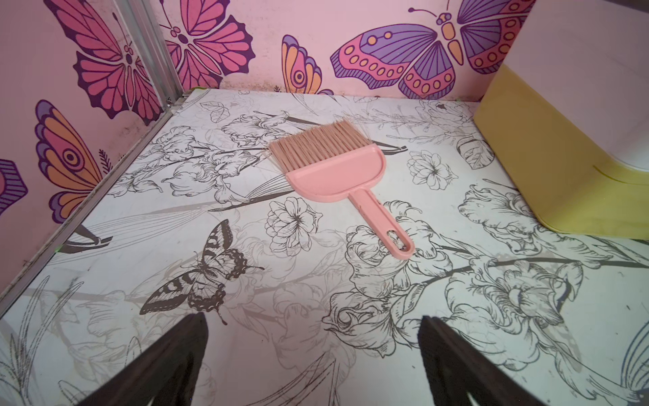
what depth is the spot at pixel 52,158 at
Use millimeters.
About 260 mm.

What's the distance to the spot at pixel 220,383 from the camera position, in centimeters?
About 14.5 cm.

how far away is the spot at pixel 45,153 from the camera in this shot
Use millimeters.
About 252 mm.

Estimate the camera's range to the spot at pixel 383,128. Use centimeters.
About 32.7 cm.

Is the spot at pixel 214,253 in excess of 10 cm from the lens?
Yes.

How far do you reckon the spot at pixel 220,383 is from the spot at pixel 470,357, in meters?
About 0.146 m.

